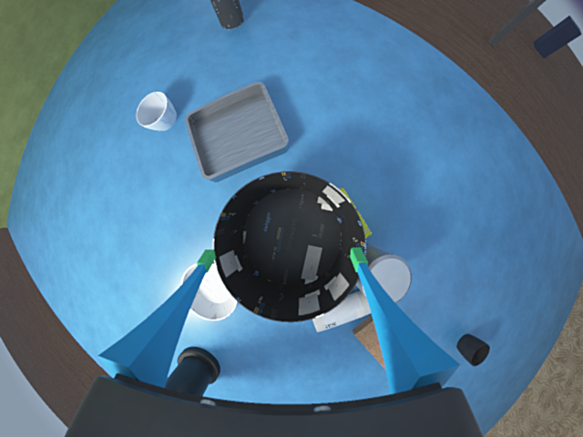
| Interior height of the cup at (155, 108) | 0.051 m |
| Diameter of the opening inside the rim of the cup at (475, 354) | 0.050 m |
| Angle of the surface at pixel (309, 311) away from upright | 1° |
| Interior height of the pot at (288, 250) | 0.127 m |
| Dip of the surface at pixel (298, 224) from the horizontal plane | 0° |
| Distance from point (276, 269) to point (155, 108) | 0.381 m |
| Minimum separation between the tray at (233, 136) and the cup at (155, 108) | 0.035 m |
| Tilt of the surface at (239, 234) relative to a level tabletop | 87° |
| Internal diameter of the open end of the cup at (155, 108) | 0.064 m |
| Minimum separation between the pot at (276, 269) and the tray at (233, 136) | 0.052 m |
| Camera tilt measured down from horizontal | 88° |
